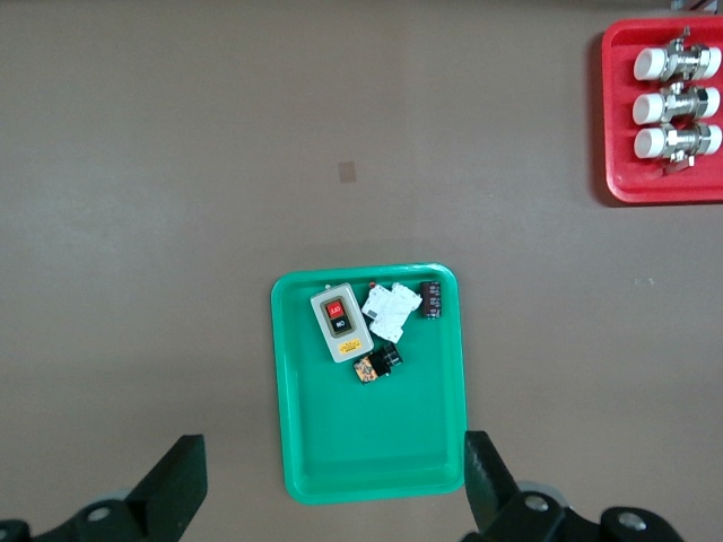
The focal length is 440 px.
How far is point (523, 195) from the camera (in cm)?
64.5
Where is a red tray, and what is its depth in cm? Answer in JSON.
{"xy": [636, 181], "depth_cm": 64.7}
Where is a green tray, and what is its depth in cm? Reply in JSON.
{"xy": [382, 439], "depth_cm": 64.3}
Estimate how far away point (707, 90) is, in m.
0.609
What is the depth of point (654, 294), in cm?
65.5
